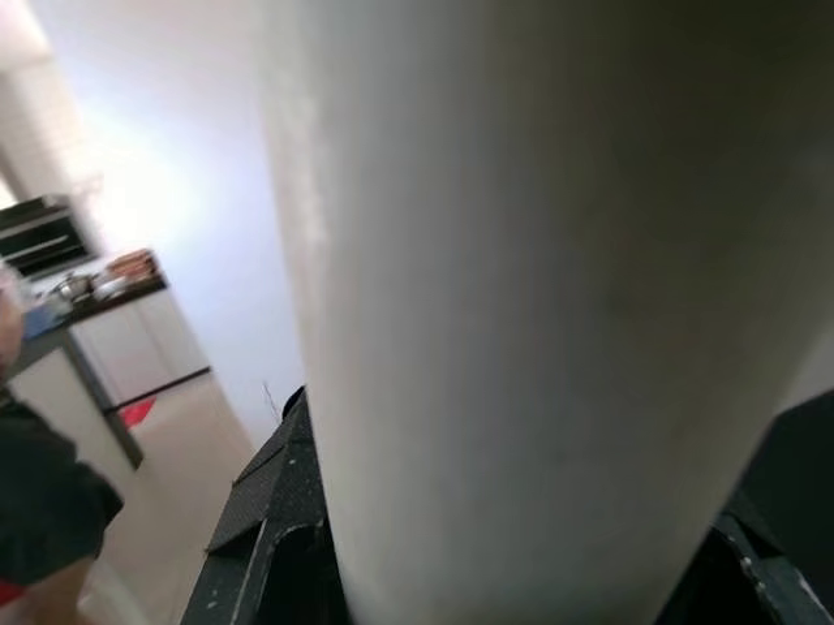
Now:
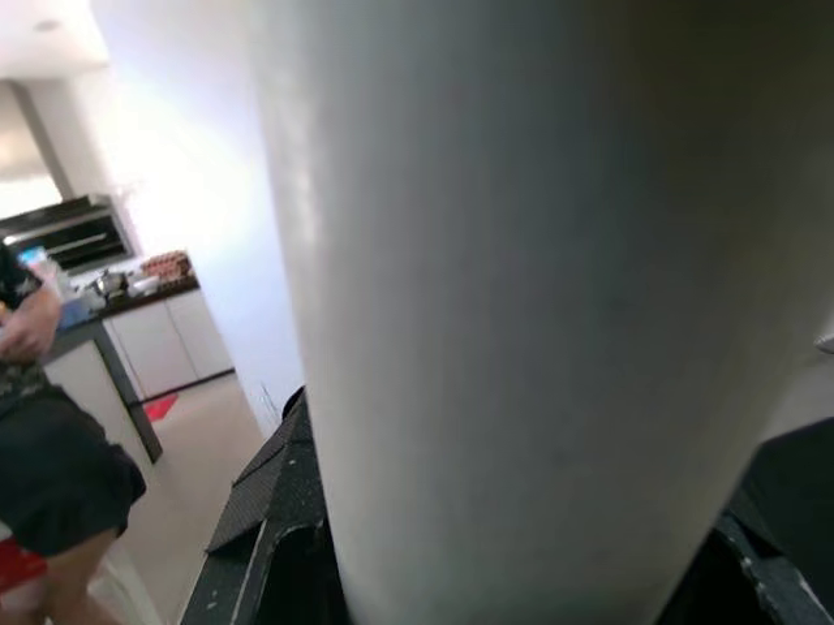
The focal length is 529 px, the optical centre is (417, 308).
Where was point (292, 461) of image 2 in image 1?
on the gripper
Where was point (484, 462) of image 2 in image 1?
out of view
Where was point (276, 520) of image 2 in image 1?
on the gripper
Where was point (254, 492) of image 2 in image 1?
on the gripper
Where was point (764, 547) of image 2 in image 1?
on the gripper
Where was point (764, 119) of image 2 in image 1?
out of view
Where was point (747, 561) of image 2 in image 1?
on the gripper
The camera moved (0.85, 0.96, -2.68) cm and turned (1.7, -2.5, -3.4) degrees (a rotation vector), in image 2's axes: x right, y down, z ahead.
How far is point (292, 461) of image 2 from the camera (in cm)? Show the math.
In image 1: it moves with the camera, so can't triangulate
Depth ≈ 6.9 cm
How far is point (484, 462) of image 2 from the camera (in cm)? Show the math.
In image 1: out of view, so can't triangulate
Depth ≈ 5.2 cm
